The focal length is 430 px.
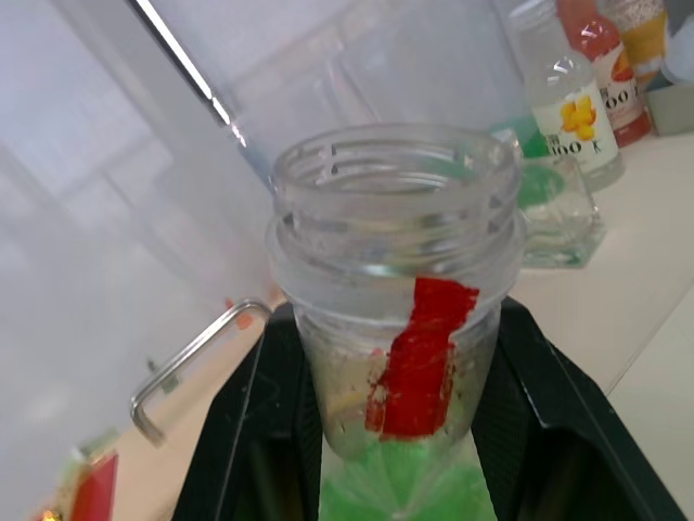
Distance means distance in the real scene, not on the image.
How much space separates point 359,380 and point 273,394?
0.013 metres

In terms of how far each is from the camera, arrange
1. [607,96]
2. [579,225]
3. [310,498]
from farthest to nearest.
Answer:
[607,96], [579,225], [310,498]

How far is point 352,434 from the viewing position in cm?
6.7

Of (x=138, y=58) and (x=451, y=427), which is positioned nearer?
(x=451, y=427)

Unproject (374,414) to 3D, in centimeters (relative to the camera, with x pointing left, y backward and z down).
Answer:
(-0.4, -6.3, 2.3)

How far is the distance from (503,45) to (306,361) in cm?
44.2

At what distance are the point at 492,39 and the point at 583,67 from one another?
8.8cm

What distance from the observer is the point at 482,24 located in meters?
0.405

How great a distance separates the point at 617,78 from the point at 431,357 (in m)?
0.499

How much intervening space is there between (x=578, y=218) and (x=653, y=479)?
319 millimetres

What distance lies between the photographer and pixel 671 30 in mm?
470

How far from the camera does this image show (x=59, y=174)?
45.2cm

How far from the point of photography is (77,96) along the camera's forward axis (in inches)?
18.26

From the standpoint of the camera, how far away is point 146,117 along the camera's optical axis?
480mm

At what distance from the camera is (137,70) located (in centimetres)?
48.1

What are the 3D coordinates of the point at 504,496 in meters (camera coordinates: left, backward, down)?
(-0.025, -0.067, 0.037)

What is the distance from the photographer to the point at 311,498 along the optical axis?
0.064 metres

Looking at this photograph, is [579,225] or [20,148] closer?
[579,225]

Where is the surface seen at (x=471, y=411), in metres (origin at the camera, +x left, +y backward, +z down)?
(-0.020, -0.070, 0.025)

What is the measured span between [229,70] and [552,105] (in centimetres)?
37.8

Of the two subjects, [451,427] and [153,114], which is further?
[153,114]

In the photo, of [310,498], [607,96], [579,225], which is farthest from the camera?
[607,96]

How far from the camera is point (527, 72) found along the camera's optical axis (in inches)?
15.89
